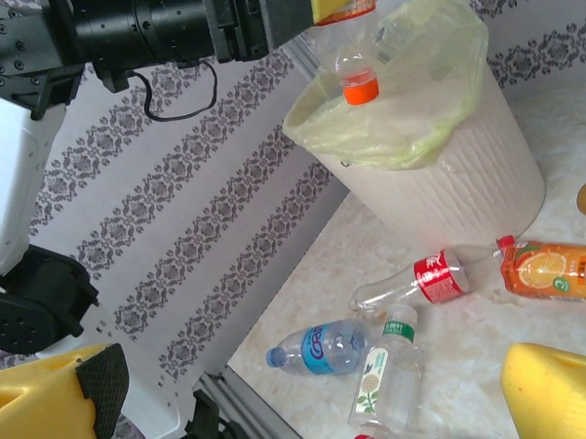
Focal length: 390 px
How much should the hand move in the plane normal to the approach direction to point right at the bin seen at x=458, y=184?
Right: 17.5 cm and down: 9.0 cm

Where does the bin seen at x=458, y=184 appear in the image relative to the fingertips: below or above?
Above

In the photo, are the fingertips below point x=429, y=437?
No

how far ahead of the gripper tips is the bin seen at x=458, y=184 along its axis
Approximately 35.6 cm

